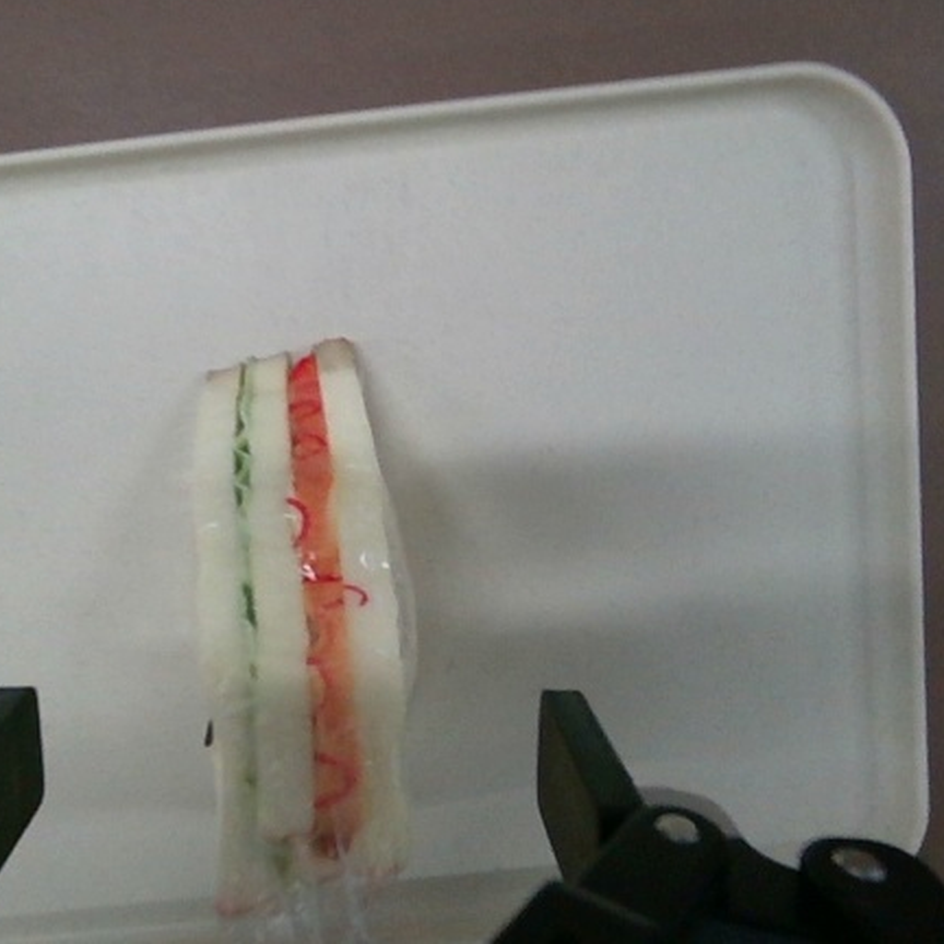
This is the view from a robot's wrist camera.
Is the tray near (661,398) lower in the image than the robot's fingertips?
no

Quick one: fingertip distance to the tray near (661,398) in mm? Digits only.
159

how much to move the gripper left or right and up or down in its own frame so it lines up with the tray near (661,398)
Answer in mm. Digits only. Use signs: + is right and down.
(107, -45)

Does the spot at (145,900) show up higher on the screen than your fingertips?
no

